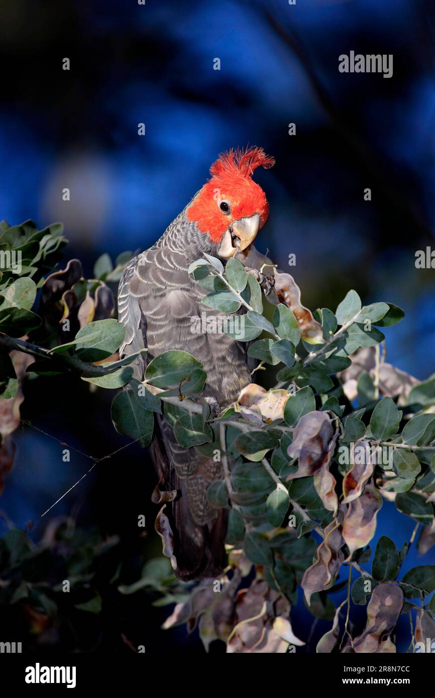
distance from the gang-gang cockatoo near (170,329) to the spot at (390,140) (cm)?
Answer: around 24.6 centimeters
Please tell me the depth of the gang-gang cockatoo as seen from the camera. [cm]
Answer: around 46.5 centimeters
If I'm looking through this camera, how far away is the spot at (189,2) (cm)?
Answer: around 50.0 centimeters
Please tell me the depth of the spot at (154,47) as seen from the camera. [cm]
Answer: around 50.2 centimeters
